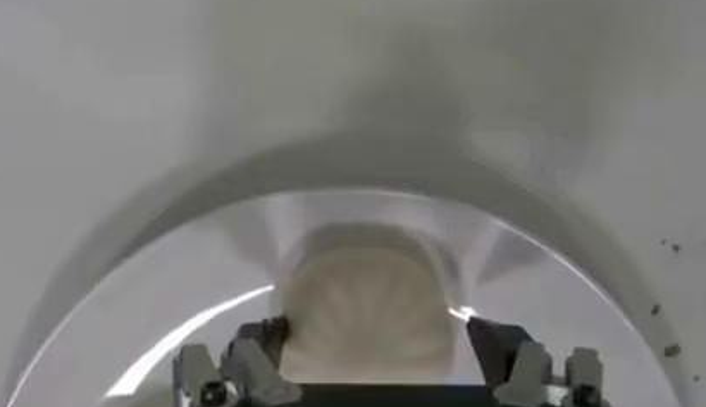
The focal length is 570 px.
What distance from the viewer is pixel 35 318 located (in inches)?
10.11

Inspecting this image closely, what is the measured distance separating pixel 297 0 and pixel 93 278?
156mm

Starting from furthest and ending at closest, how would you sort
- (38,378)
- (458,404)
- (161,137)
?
1. (161,137)
2. (38,378)
3. (458,404)

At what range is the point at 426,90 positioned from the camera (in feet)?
0.86

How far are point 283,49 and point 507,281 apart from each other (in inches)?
5.68

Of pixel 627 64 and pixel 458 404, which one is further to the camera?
pixel 627 64

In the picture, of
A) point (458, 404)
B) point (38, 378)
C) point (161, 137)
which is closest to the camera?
point (458, 404)

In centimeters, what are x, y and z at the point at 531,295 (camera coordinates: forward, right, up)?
(25.1, 7.8, -4.0)

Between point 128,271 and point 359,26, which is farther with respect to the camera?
point 359,26

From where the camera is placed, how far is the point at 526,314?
10.02 inches

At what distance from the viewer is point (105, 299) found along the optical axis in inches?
9.16

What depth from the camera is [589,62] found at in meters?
0.27

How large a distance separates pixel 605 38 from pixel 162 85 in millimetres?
206

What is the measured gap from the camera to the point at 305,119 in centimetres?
26.1

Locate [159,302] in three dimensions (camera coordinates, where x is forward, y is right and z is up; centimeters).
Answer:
(23.9, -8.1, -4.1)

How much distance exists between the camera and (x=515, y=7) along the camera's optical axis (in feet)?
0.87

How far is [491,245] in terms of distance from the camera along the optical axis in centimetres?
24.4

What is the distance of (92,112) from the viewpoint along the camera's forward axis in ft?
0.84

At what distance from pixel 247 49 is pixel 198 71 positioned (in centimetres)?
2.4

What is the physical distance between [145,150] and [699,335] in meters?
0.28

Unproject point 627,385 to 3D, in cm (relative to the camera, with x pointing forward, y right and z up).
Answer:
(25.3, 12.2, -8.1)

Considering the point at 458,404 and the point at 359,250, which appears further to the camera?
the point at 359,250

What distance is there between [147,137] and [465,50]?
0.494 feet
